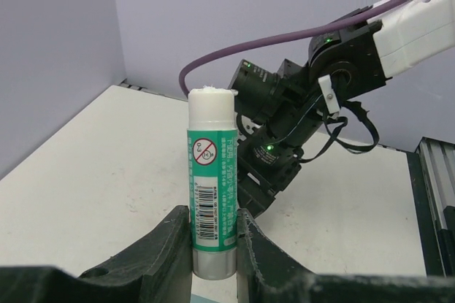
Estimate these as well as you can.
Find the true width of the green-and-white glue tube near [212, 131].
0.7 inches
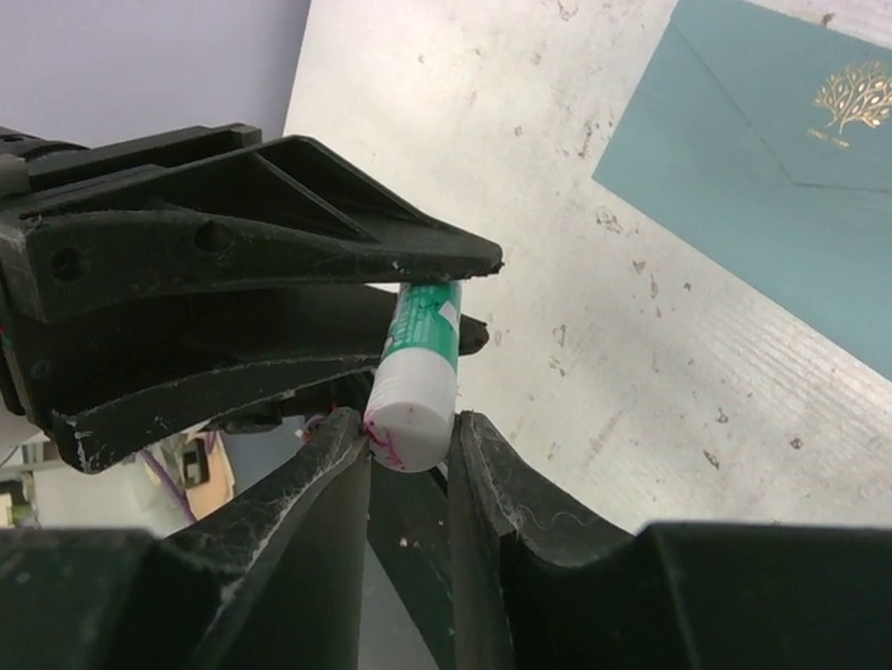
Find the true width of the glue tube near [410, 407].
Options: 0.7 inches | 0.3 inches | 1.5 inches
0.7 inches
